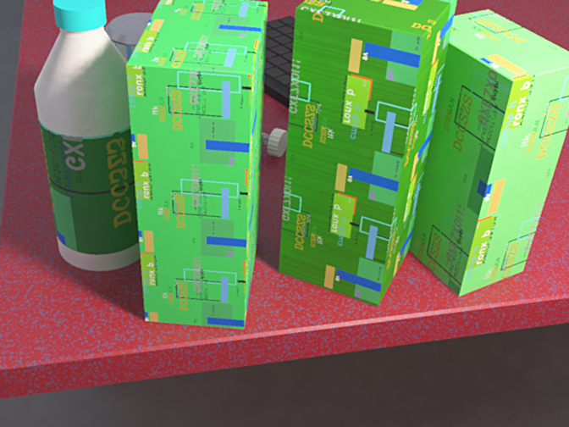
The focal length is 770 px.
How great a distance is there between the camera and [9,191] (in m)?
0.62

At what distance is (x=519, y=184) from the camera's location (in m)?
0.51

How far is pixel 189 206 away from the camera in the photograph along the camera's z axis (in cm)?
45.1

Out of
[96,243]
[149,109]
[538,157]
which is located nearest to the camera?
[149,109]

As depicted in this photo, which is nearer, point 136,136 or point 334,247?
point 136,136

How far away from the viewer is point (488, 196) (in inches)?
19.50

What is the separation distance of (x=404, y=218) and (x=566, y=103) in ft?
0.41

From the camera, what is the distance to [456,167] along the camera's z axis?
0.51m

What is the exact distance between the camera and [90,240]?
0.53m

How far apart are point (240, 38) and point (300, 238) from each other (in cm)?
15.5

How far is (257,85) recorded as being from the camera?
1.478 feet

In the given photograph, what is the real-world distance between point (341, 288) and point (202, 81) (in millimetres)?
199

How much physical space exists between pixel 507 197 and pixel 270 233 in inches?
7.13

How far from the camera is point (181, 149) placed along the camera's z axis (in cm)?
42.8

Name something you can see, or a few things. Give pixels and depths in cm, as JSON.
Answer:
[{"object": "box", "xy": [359, 137], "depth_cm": 46.5}, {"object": "bottle", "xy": [88, 141], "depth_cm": 48.4}, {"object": "bolt", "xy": [275, 141], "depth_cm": 66.6}]

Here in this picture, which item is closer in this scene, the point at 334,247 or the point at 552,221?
the point at 334,247

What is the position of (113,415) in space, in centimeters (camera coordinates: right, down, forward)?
(-34.4, 40.6, 154.7)

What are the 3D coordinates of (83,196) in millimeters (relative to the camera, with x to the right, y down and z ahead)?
(-133, -11, 509)
